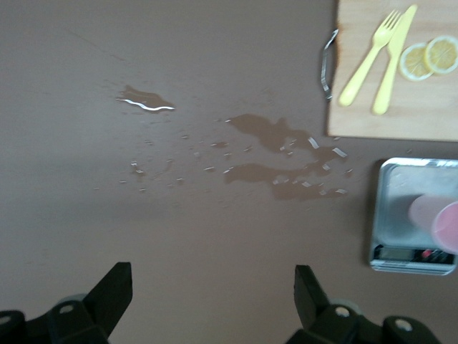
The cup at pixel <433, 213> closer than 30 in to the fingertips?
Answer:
Yes.
